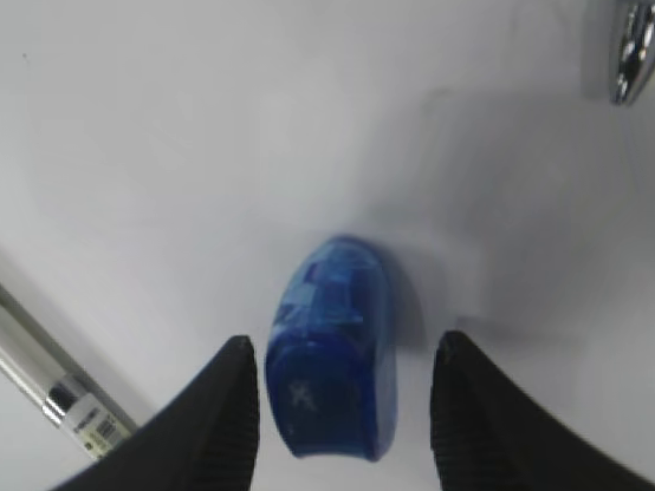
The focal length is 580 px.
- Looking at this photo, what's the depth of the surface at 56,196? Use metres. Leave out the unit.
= 0.138
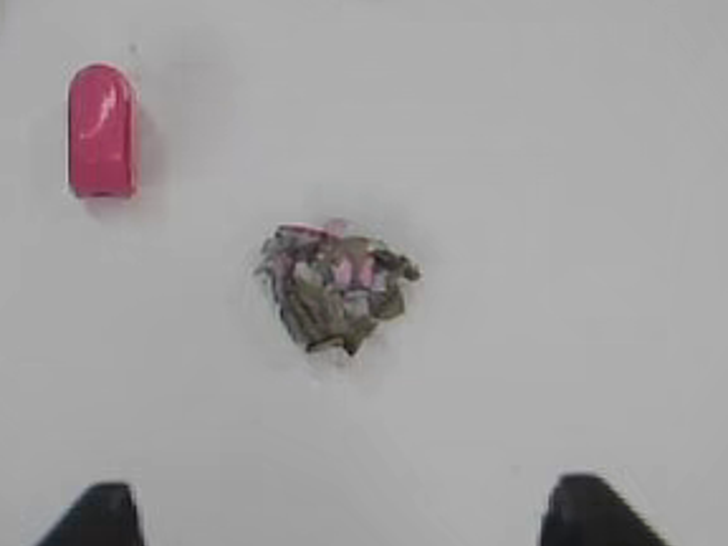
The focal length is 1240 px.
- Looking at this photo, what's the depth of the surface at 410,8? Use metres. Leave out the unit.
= 0.424
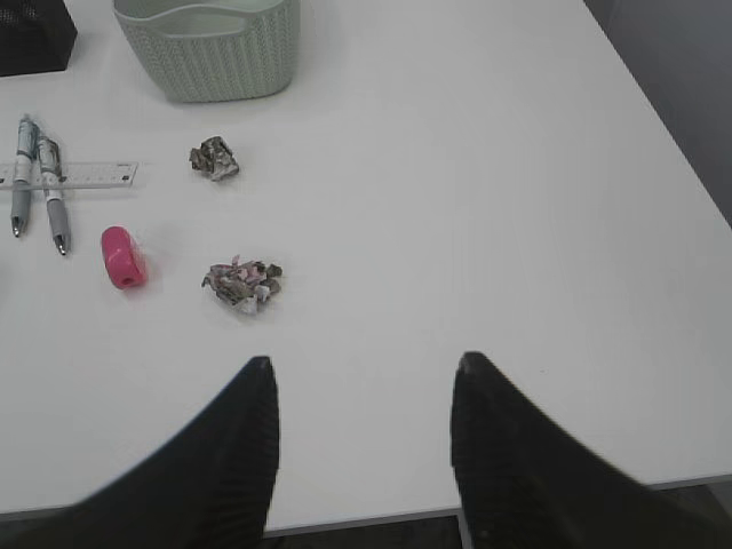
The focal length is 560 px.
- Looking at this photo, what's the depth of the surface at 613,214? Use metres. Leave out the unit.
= 0.432
